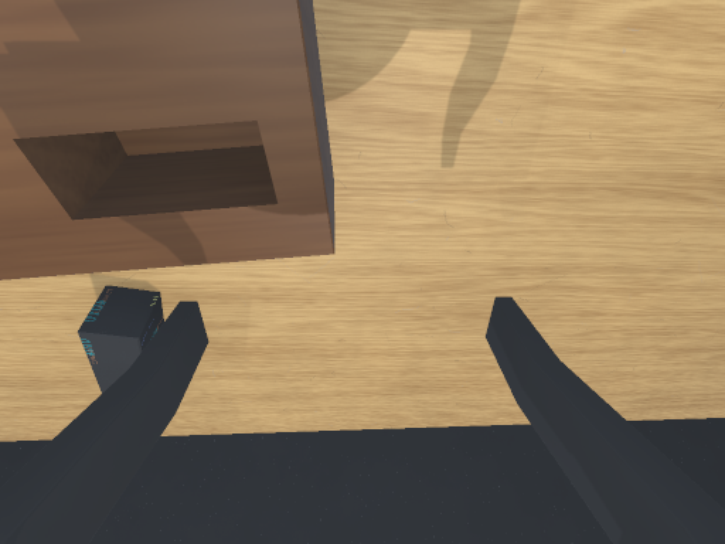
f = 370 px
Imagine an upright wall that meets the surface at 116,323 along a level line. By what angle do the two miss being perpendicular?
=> 90°
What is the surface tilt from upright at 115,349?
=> 90°
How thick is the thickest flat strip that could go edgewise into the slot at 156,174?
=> 27 mm
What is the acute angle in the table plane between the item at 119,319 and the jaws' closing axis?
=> 75°
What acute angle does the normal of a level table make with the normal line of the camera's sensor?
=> 44°
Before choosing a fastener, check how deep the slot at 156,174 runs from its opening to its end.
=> 44 mm
